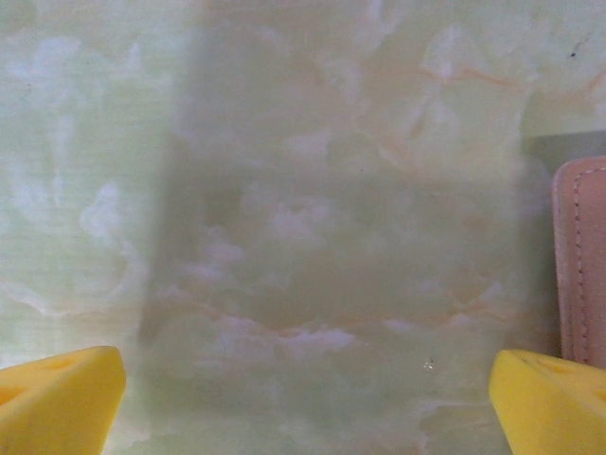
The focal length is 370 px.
In this image, the depth of the card holder at x=579, y=266 is roughly 88 mm.
In this image, the depth of the point at x=401, y=149 is roughly 90 mm.
The estimated distance from the card holder at x=579, y=266 to the point at x=301, y=160 is 71 mm.
Looking through the camera, the point at x=385, y=247 is about 92 mm away.
